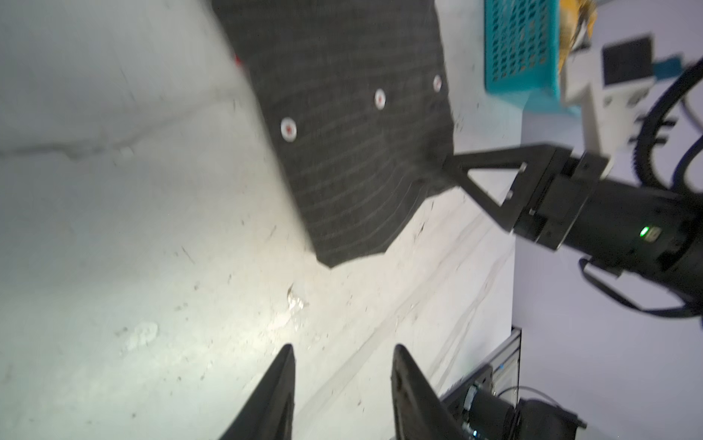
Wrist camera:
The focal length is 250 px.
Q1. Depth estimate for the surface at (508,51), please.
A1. 15.3 in

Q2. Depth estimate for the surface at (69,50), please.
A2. 4.5 in

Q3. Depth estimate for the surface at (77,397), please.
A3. 4.9 in

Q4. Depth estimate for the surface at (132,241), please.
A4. 5.3 in

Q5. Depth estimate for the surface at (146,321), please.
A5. 5.5 in

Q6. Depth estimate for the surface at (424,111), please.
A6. 9.5 in

